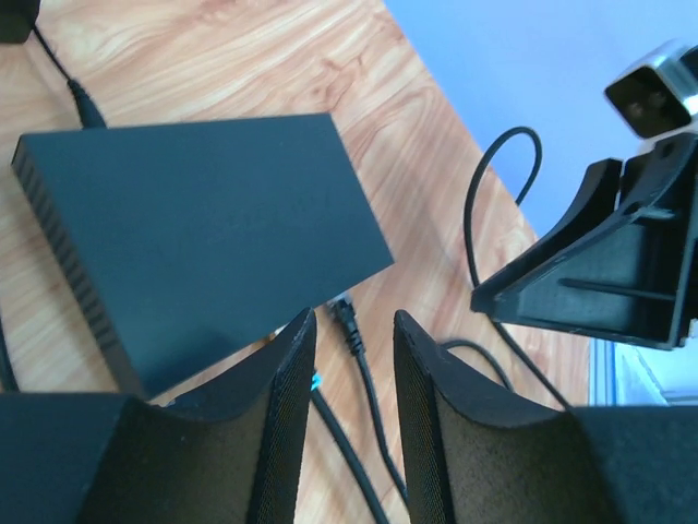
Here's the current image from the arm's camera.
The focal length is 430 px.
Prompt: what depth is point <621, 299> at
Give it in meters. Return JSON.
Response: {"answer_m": 0.202}

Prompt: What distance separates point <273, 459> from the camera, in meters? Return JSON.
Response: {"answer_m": 0.076}

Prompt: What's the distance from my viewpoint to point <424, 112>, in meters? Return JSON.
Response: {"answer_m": 0.398}

